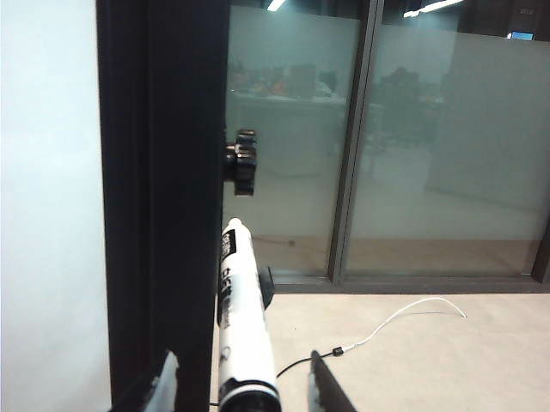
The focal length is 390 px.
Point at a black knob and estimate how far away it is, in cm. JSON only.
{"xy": [242, 160], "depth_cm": 12.3}
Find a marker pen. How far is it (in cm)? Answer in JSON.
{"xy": [242, 322], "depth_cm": 11.7}
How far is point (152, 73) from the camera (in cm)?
10.3
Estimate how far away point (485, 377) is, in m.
1.384
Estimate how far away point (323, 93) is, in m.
1.508
